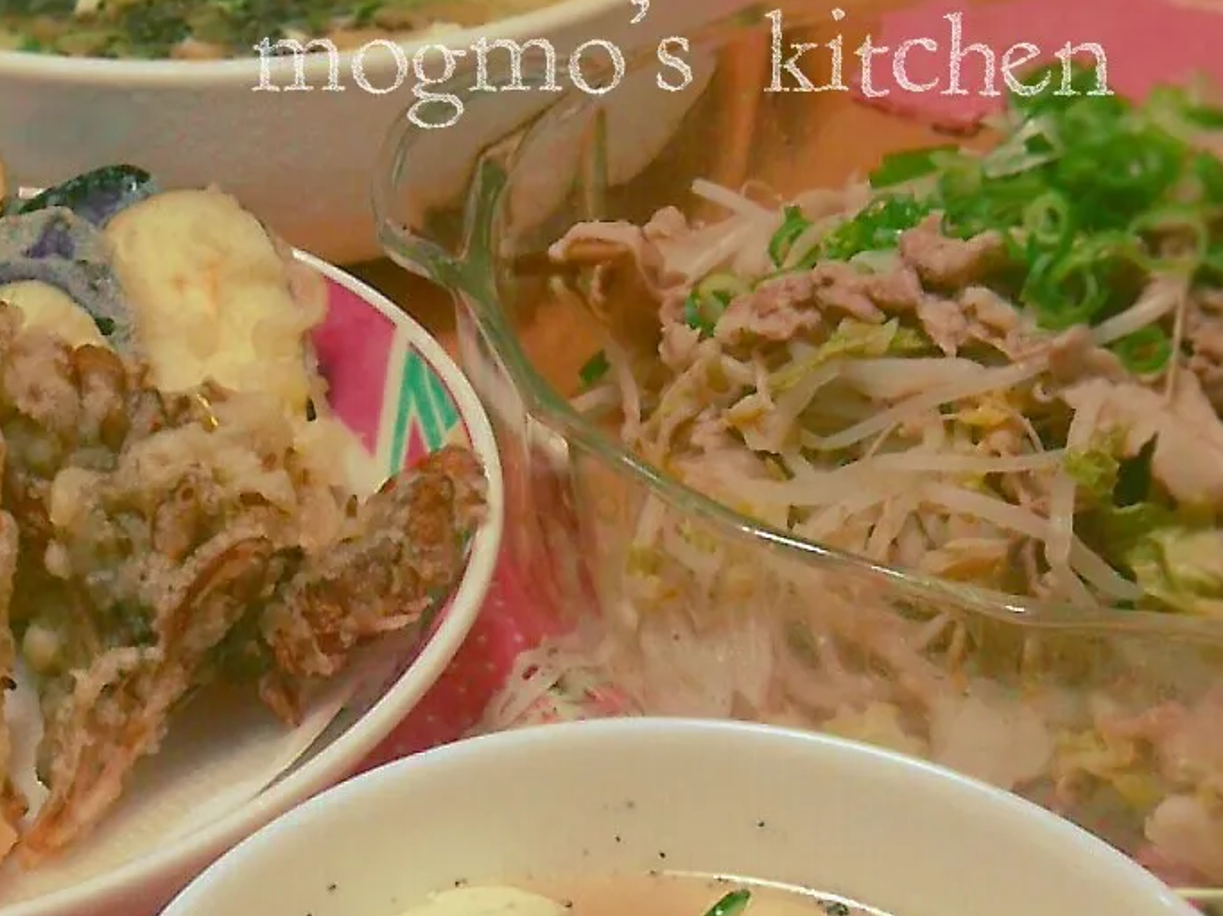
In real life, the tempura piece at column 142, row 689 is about 6.6cm long.
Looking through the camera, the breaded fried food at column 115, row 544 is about 48.3cm away.
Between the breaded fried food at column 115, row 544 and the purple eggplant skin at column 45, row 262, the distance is 7.6cm.
